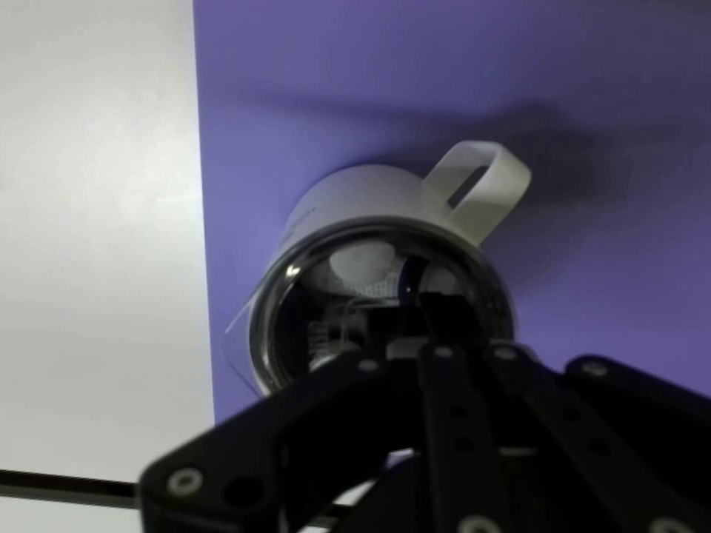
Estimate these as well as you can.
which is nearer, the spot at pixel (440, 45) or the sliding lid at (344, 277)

sliding lid at (344, 277)

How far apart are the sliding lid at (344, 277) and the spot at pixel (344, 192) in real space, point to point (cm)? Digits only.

3.9

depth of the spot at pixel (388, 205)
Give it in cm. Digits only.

17.0

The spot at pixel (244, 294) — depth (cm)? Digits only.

27.4

